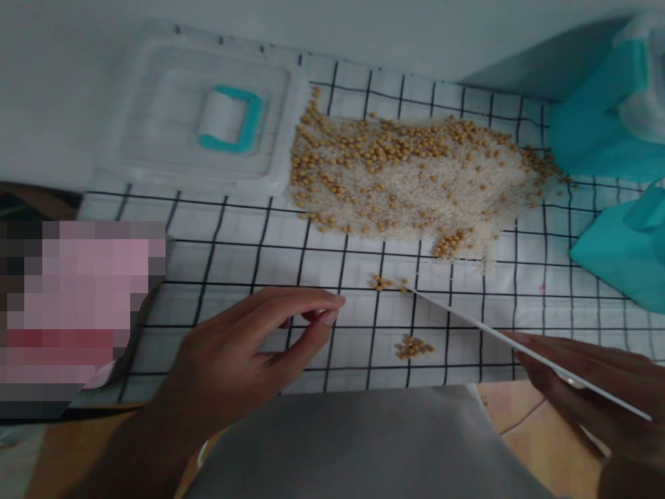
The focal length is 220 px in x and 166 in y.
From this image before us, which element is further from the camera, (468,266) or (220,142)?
(220,142)

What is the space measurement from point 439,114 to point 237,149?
0.729 feet

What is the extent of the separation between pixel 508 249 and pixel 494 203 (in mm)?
72

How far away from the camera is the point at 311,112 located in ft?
0.80

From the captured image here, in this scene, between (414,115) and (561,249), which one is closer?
(561,249)

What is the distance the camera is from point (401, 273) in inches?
8.47

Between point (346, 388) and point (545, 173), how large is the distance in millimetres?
365

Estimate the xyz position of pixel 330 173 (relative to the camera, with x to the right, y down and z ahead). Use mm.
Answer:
(0, -93, 218)

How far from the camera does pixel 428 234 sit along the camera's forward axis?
216 mm

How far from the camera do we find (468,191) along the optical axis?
0.657ft

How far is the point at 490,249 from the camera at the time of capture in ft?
0.66

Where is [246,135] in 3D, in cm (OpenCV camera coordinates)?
(-7.5, -14.5, 25.1)

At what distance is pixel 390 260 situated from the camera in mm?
219

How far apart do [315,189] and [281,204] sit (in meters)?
0.04

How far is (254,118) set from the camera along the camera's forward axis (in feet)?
0.83

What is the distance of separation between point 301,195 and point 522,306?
0.915 feet

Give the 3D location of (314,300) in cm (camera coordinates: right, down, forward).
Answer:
(-1.1, 4.6, 16.4)

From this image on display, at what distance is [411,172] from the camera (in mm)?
199

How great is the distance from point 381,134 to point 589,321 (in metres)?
0.36

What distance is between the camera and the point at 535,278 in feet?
0.61
